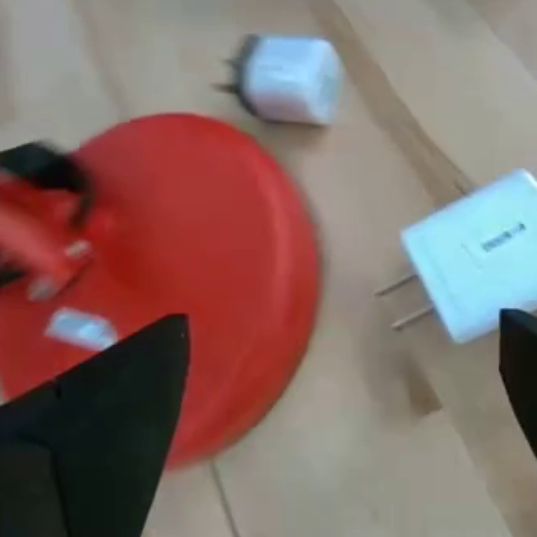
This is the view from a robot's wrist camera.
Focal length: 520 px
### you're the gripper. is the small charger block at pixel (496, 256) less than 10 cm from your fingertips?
yes

